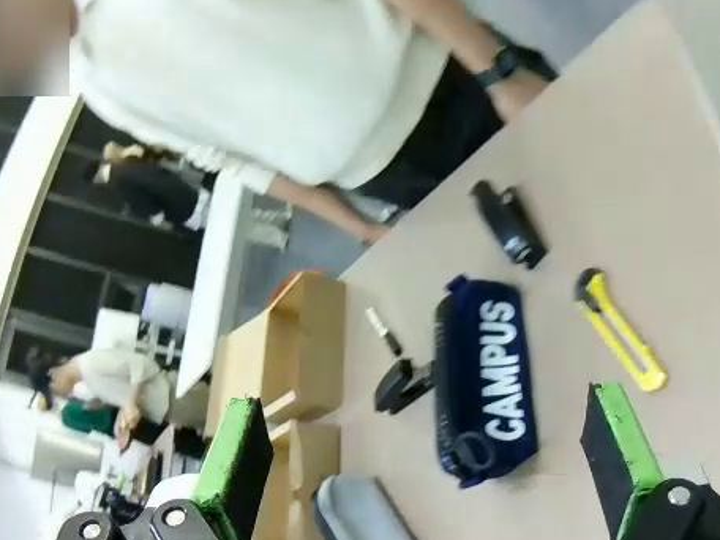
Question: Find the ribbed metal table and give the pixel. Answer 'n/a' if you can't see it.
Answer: n/a

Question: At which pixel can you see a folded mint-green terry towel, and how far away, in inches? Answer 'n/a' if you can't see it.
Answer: n/a

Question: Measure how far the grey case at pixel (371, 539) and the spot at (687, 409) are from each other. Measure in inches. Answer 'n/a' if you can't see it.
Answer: roughly 16.9 inches

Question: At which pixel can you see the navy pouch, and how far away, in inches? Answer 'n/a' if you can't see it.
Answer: (485, 381), 21.9 inches

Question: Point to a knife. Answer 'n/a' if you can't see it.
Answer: (621, 330)

